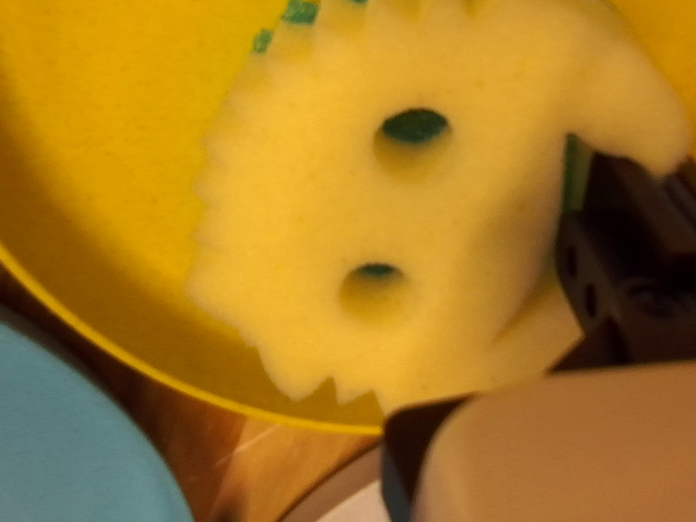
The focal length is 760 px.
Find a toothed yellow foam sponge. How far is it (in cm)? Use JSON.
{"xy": [418, 87], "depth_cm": 13.6}
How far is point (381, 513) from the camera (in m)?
0.26
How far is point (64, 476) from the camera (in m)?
0.22
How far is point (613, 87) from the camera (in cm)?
13.7
